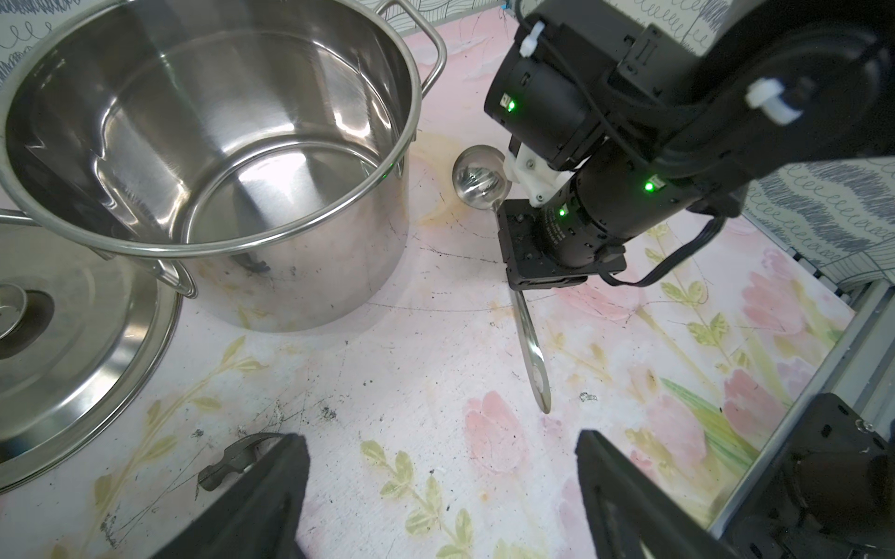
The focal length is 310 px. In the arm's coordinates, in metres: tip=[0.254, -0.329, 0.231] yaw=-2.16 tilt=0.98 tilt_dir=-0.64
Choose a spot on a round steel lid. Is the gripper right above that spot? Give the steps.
Round steel lid: at (88, 330)
Where the gripper would land: (425, 456)
Gap right in the image ≈ -0.311 m
Gap up in the image ≈ 0.095 m
Image right, in the arm's axes = (cos(yaw), sin(yaw)) = (cos(-2.16), sin(-2.16)) = (-0.556, -0.831)
Image up, in the arm's axes = (-sin(yaw), cos(yaw)) = (0.831, -0.556)
Move = gap right × image right + gap up × image up = -0.311 × (-0.556, -0.831) + 0.095 × (0.831, -0.556) = (0.252, 0.206) m
Target = tip + move = (0.254, -0.329) + (0.252, 0.206) = (0.506, -0.123) m
Length of the move = √(0.252² + 0.206²) = 0.325 m
Lined up (within 0.02 m)? 0.325 ≥ 0.02, so no
